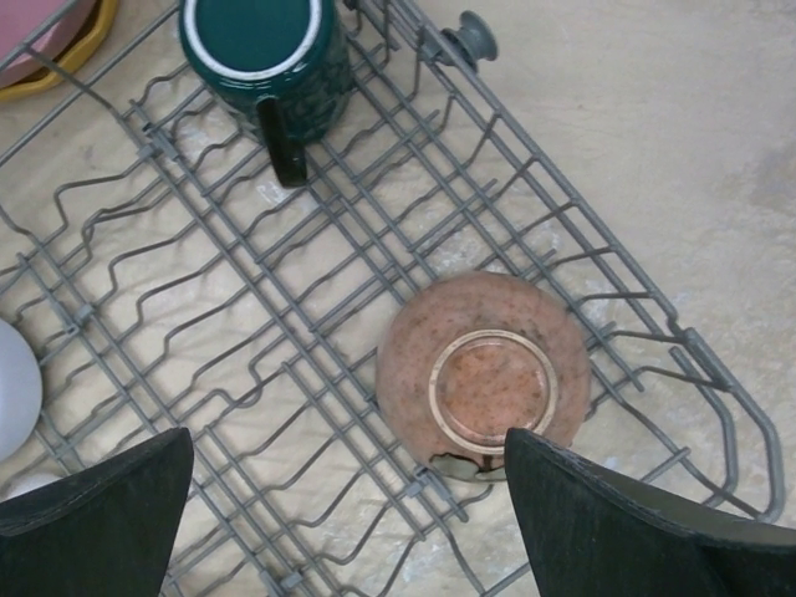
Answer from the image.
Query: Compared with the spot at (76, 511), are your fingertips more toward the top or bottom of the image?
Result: The fingertips are closer to the top edge than the spot at (76, 511).
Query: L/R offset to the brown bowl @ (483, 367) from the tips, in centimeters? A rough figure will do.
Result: The arm's lateral step to align the jaws with the brown bowl @ (483, 367) is 7 centimeters to the right.
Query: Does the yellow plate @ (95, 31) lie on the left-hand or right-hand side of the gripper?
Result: Aligning the TCP with the yellow plate @ (95, 31) requires a shift to the left.
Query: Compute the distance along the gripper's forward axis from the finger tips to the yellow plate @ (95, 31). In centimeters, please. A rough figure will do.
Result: Projected onto the approach axis, the distance from the fingertips to the yellow plate @ (95, 31) comes to 30 centimeters.
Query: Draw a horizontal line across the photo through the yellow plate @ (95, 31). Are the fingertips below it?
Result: Yes.
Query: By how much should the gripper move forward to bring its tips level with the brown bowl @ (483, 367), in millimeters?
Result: In the pointing direction, the distance still to close between the jaws and the brown bowl @ (483, 367) is 102 millimeters.
